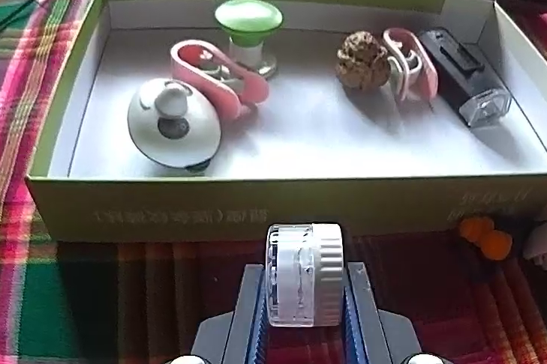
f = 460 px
**Does the walnut seen at (363, 68) have a width larger than 0.05 metres? Answer yes or no.**
No

**how far is it the walnut seen at (363, 68) to the shallow green-sided box seen at (322, 153)**
approx 0.048 metres

